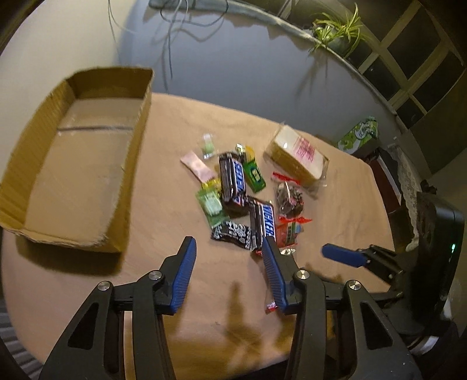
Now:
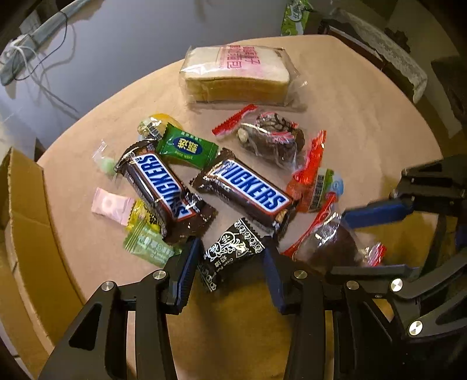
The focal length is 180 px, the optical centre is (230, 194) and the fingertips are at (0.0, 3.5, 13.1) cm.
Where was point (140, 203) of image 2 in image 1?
[219, 180]
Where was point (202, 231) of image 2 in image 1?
[237, 215]
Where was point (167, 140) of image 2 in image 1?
[249, 165]
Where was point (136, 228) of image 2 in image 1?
[208, 188]
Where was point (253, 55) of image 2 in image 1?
[311, 154]
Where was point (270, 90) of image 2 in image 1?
[306, 177]
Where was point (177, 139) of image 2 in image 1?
[253, 168]
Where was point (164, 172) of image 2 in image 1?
[242, 177]
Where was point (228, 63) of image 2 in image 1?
[298, 151]
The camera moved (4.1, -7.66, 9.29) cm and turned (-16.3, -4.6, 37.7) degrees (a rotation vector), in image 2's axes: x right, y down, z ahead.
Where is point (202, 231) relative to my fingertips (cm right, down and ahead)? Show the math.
In image 1: (237, 215)
Lens distortion: small
Without the rotation = (237, 215) rotated by (16.3, 4.6, -37.7) degrees = (246, 153)
Parallax in y = 153 - 231 = -78 px
Pixels from centre = 153 - 194 = -41 px
Depth = (focal length · move down - pixels from centre · move ahead) / parallax = (180 · (-7.66) - (-41) · 9.29) / (-78) = (-1378.8 - (-380.89)) / (-78) = -997.91 / (-78) = 12.8 cm
Right of the camera = (x - centre x) · depth / focal length = (202 - 230) · 12.8 / 180 = -2.0 cm
Down from the camera = (y - centre y) · depth / focal length = (231 - 194) · 12.8 / 180 = 2.6 cm
From the fingertips = (right, down, depth) - fingertips = (-2.0, 2.6, 12.8) - (0.0, 3.5, 13.1) = (-2.0, -0.9, -0.3) cm
Between the fingers? yes
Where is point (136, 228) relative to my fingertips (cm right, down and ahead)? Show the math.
In image 1: (208, 188)
Lens distortion: large, but it has little effect on this depth
Without the rotation = (208, 188) rotated by (16.3, 4.6, -37.7) degrees = (205, 150)
Parallax in y = 150 - 228 = -78 px
Pixels from centre = 150 - 194 = -44 px
Depth = (focal length · move down - pixels from centre · move ahead) / parallax = (180 · (-7.66) - (-44) · 9.29) / (-78) = (-1378.8 - (-408.76)) / (-78) = -970.04 / (-78) = 12.4 cm
Right of the camera ≈ -7.3 cm
Down from the camera ≈ 2.7 cm
From the fingertips = (right, down, depth) - fingertips = (-7.3, 2.7, 12.4) - (0.0, 3.5, 13.1) = (-7.3, -0.8, -0.7) cm
Between the fingers? no
